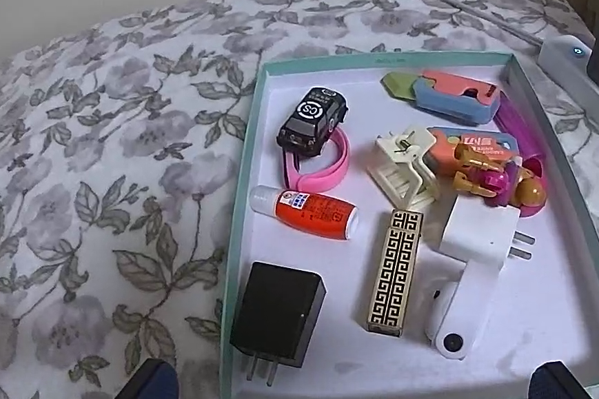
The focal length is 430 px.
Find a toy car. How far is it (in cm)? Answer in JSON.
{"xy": [321, 108], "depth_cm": 29.0}
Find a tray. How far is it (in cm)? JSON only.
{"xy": [558, 307], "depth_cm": 24.3}
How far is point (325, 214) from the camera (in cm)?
26.8
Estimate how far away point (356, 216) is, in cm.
28.8
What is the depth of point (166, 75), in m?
0.40
